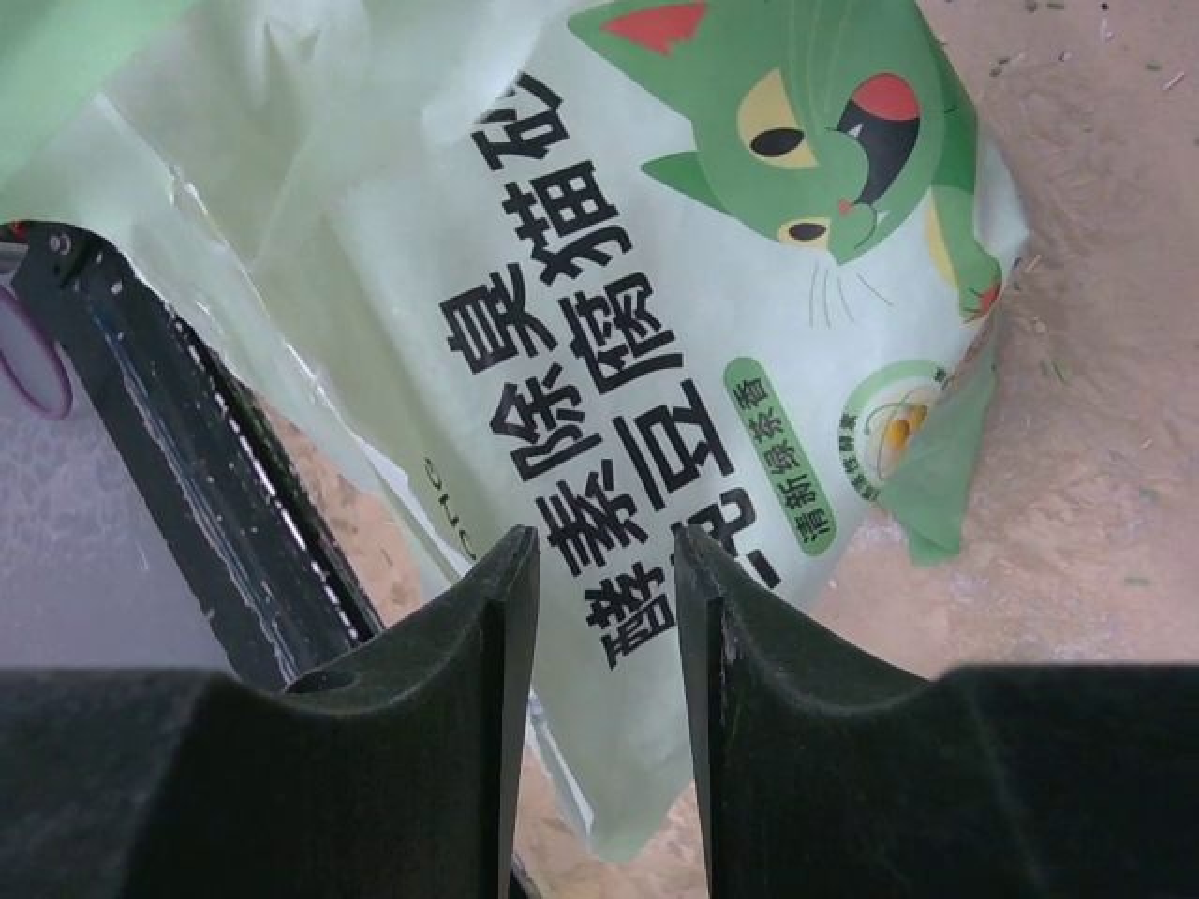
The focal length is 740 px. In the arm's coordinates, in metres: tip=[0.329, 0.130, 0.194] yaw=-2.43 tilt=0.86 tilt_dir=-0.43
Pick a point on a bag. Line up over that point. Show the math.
Bag: pixel (609, 276)
Spot straight below the gripper: (677, 503)
Gap right in the picture ~ -0.016 m
Gap up in the picture ~ 0.056 m
Picture right, in the arm's axes = (cos(yaw), sin(yaw)) = (cos(-2.43), sin(-2.43)) = (-0.757, -0.653)
Picture up, in the arm's axes = (-sin(yaw), cos(yaw)) = (0.653, -0.757)
Move = gap right * picture right + gap up * picture up = -0.016 * (-0.757, -0.653) + 0.056 * (0.653, -0.757) = (0.049, -0.032) m
Target = tip + move = (0.329, 0.130) + (0.049, -0.032) = (0.378, 0.098) m
Distance to move = sqrt(0.049**2 + (-0.032)**2) = 0.059 m
Lined up to begin with (within 0.02 m)? 0.059 >= 0.02, so no
